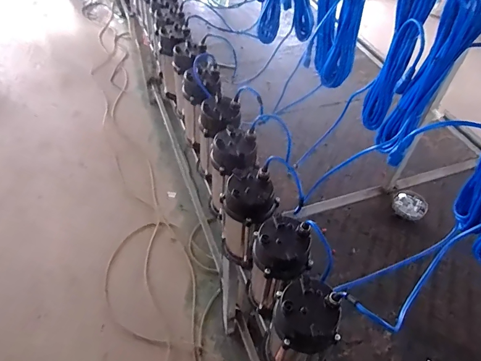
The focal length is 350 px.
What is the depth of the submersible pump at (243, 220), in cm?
90.5
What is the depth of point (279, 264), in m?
0.749
